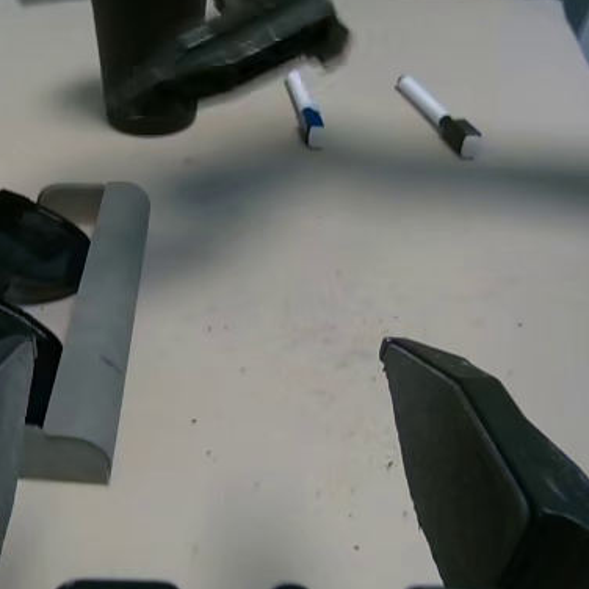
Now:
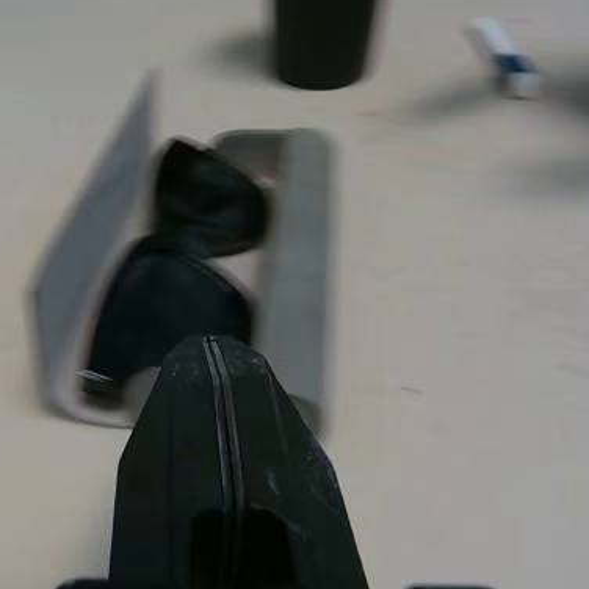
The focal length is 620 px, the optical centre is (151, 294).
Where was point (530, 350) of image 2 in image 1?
[293, 379]
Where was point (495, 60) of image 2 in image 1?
[302, 111]
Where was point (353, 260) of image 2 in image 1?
[159, 303]
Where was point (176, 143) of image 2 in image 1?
[3, 195]
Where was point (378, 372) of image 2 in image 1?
[168, 406]
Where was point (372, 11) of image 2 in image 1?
hidden
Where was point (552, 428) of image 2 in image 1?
[301, 447]
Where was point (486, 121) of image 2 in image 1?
[286, 170]
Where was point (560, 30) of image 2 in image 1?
[356, 85]
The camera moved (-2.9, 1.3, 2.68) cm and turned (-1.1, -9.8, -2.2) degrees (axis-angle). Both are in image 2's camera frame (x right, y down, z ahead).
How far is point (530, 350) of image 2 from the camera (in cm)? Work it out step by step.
Match in image 1: (293, 379)
Lens distortion: small
Corrected for the turn = (293, 379) rotated by (1.1, 9.8, 2.2) degrees = (406, 379)
Disparity in x = 406 − 530 = -124 px
Pixels from centre = 406 − 151 = 255 px
Depth = (focal length × move right − pixels from centre × move ahead) / disparity = (620 × (-2.9) − 255 × 2.68) / (-124) = (-1798 − 683.4) / (-124) = -2481.4 / (-124) = 20.0 cm
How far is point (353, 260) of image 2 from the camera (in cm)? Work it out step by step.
Match in image 1: (159, 303)
Lens distortion: small
Corrected for the turn = (159, 303) rotated by (1.1, 9.8, 2.2) degrees = (266, 293)
Disparity in x = 266 − 353 = -87 px
Pixels from centre = 266 − 151 = 115 px
Depth = (focal length × move right − pixels from centre × move ahead) / disparity = (620 × (-2.9) − 115 × 2.68) / (-87) = (-1798 − 308.2) / (-87) = -2106.2 / (-87) = 24.2 cm
